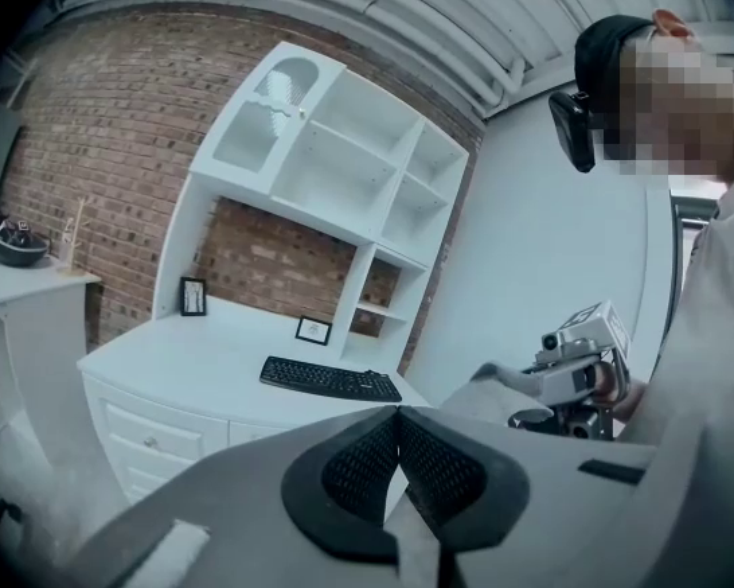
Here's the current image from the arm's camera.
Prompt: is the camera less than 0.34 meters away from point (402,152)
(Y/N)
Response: N.

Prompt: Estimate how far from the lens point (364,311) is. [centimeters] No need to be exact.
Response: Approximately 115 centimeters.

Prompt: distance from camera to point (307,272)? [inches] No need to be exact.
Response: Approximately 40 inches.

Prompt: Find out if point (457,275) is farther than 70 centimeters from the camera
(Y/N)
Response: Y.

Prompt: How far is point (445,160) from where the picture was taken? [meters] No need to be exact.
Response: Approximately 0.97 meters.

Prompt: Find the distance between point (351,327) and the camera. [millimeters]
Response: Approximately 1139 millimeters.

